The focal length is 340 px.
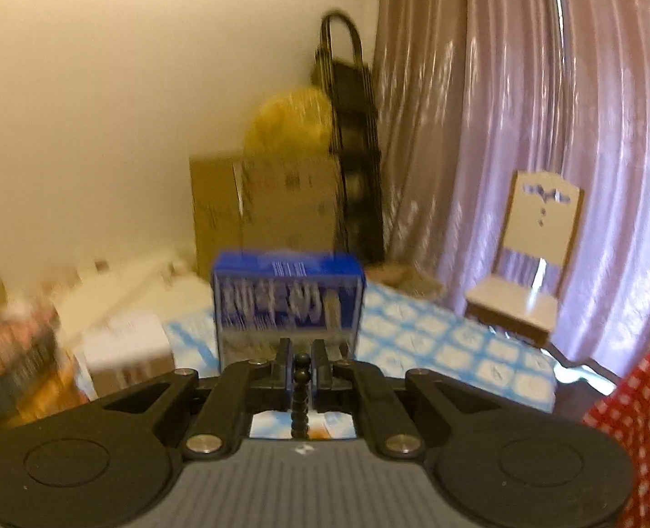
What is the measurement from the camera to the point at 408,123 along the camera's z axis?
1.750 meters

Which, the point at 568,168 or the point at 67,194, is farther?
the point at 568,168

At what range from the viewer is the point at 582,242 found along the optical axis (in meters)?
1.264

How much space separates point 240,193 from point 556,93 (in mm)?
1468

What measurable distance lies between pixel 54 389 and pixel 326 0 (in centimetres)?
200.3

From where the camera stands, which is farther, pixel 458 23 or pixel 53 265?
pixel 458 23

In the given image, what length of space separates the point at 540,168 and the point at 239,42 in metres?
1.478

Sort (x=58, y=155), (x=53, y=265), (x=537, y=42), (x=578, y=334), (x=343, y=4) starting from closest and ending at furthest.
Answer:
(x=58, y=155)
(x=53, y=265)
(x=537, y=42)
(x=578, y=334)
(x=343, y=4)

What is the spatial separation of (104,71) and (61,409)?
106.8cm

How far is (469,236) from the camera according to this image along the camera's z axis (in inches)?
65.75

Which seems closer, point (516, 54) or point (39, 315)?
point (39, 315)

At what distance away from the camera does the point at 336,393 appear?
0.308 ft

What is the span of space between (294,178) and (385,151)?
1.143 meters

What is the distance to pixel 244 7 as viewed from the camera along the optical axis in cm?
113.7

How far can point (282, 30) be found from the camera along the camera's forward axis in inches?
51.96

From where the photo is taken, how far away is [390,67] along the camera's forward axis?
1.738m

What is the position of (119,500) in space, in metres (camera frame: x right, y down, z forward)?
(-0.033, 0.039, 0.037)

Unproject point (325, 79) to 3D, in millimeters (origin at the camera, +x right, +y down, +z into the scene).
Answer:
(14, -918, 1516)

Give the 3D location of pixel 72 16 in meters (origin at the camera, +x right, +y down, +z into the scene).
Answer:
(-0.824, -0.838, 0.653)

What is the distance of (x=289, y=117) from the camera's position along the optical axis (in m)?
1.253

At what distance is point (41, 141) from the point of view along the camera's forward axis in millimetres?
747

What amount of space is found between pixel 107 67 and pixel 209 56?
16.78 inches

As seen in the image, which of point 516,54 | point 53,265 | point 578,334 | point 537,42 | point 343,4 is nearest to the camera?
point 53,265
